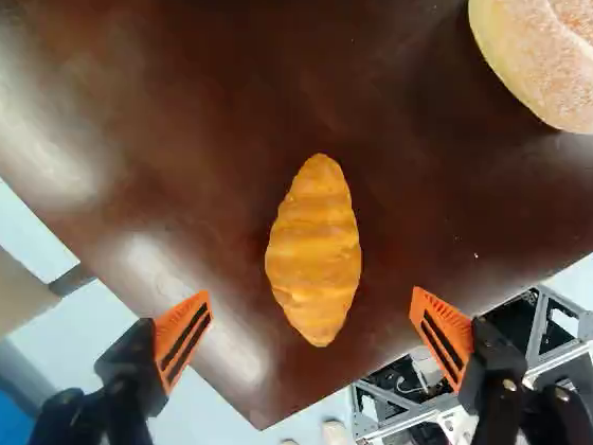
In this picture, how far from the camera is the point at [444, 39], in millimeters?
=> Roughly 163 mm
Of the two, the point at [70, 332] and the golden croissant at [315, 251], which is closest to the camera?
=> The golden croissant at [315, 251]
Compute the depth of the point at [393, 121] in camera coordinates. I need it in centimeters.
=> Roughly 17.6 cm
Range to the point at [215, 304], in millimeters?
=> Roughly 222 mm
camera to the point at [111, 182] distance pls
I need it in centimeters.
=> Roughly 20.7 cm
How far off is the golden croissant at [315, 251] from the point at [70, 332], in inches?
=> Roughly 61.5 in
